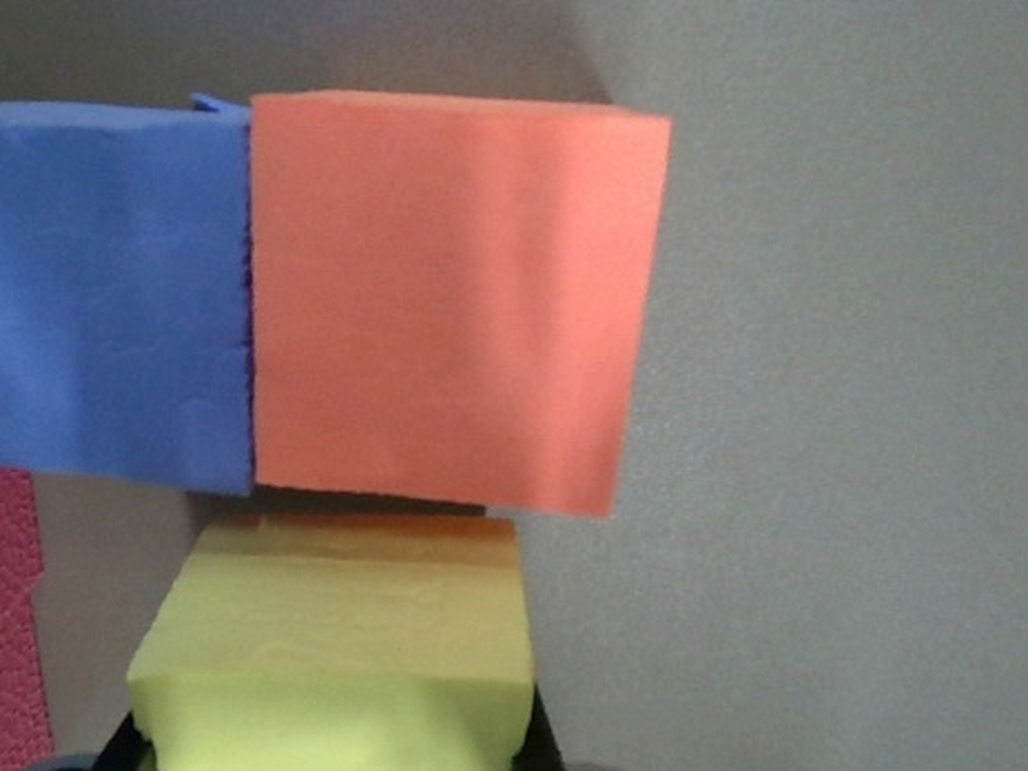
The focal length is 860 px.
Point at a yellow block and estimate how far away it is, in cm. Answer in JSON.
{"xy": [331, 676], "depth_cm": 12.4}
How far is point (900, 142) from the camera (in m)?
0.17
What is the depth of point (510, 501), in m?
0.14
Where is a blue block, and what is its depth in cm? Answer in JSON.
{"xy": [65, 242], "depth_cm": 13.1}
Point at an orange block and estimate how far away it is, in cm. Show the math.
Location: (453, 249)
Edges: (255, 279), (641, 314)
Size in pixels = √((641 − 255)² + (314 − 279)²) = 388 px
Physical size ≈ 5.8 cm
Depth = focal length × physical size ÷ size in pixels = 860 × 5.8 ÷ 388 = 12.9 cm
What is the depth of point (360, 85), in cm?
17.4
